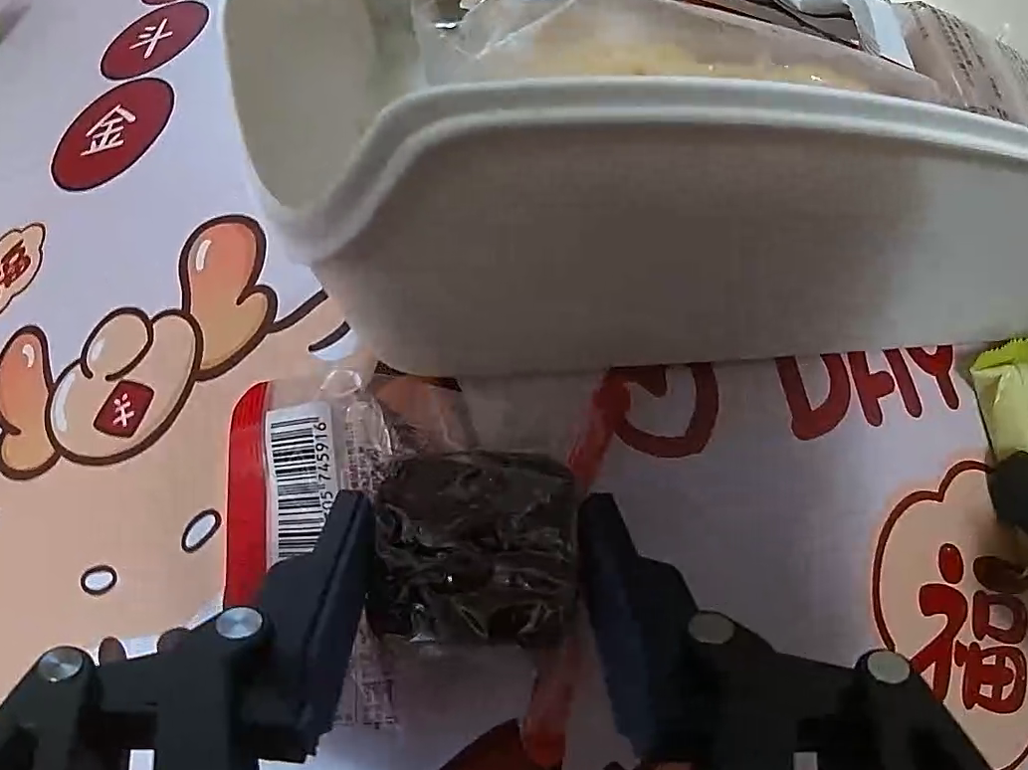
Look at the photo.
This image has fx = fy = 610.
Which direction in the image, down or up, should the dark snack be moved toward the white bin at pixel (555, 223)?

Up.

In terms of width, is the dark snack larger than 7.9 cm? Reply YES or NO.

NO.

